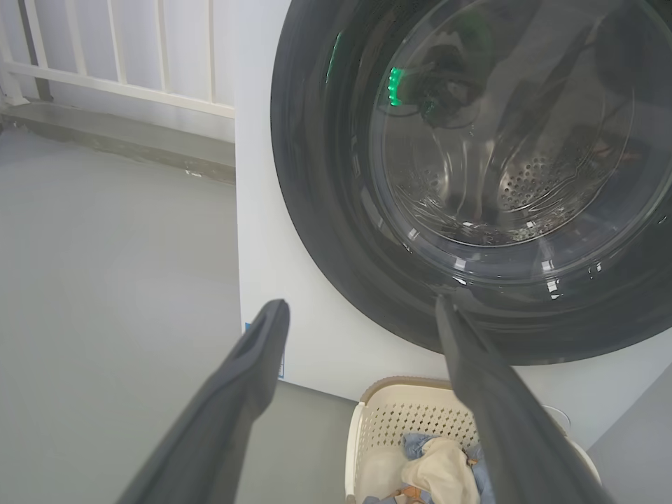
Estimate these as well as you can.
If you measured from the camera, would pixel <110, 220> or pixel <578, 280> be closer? pixel <578, 280>
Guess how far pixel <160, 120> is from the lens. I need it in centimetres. 155.6 cm
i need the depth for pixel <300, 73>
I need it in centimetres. 33.1 cm
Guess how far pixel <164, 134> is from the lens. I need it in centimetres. 151.9 cm
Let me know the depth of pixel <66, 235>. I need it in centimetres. 94.7 cm
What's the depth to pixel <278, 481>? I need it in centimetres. 48.0 cm
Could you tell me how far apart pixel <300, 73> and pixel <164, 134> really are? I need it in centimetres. 140.3 cm
